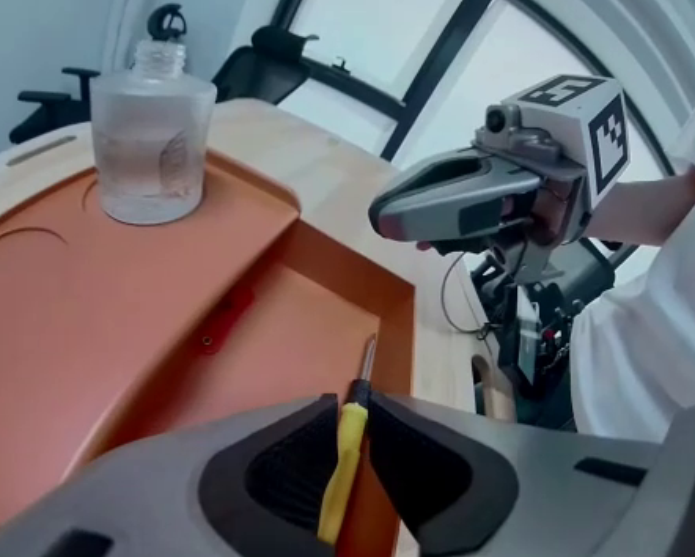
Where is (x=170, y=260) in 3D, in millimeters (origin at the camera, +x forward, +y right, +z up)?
(105, -90, 9)

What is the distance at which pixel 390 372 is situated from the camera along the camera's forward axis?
16.2 cm

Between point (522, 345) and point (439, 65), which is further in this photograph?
point (439, 65)

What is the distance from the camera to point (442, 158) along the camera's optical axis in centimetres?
17.3

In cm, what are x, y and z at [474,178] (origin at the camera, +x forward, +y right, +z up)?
(13.3, 8.0, 6.3)

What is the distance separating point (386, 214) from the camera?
0.458ft

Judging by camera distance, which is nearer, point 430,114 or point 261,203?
point 261,203

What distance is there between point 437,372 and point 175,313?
0.763 feet

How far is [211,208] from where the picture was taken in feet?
0.463

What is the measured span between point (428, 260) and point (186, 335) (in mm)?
365

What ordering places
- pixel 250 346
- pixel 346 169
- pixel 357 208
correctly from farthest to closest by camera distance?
pixel 346 169 > pixel 357 208 > pixel 250 346

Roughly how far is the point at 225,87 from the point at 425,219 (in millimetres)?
1203

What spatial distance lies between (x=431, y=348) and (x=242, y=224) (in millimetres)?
221

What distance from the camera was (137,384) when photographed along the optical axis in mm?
67

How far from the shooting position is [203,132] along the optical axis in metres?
0.105

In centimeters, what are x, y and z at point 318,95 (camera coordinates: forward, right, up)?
(113.5, -16.3, 102.7)

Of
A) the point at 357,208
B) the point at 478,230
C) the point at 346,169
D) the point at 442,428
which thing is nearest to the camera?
the point at 442,428

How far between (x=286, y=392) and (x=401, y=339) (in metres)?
0.092

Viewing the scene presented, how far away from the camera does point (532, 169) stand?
11.8 cm

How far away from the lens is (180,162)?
98 millimetres

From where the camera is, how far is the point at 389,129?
116.8cm

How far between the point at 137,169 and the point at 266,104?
816mm

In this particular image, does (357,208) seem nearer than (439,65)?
Yes
